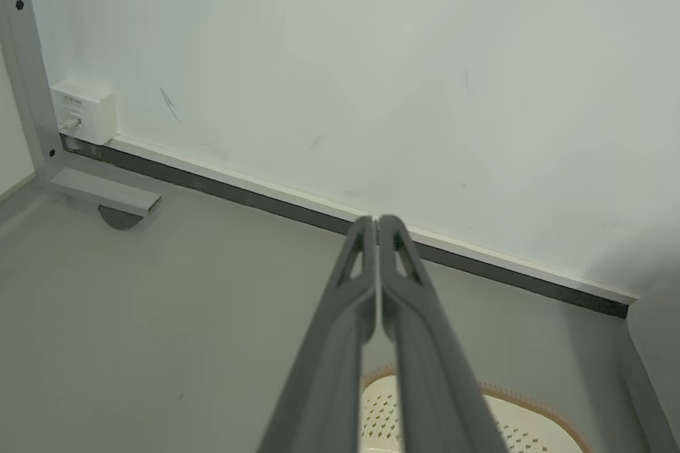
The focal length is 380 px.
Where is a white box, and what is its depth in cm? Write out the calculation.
Pixel: (82, 99)
Edge pixels: (81, 82), (87, 141)
Apparent span = sqrt((87 - 81)**2 + (141 - 82)**2) = 59 px
Real span ~ 10.1 cm
Distance = focal length * real span / apparent span = 380 * 10.1 / 59 = 65.1 cm
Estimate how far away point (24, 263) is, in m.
0.556
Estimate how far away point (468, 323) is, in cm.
70.4
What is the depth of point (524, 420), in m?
0.449
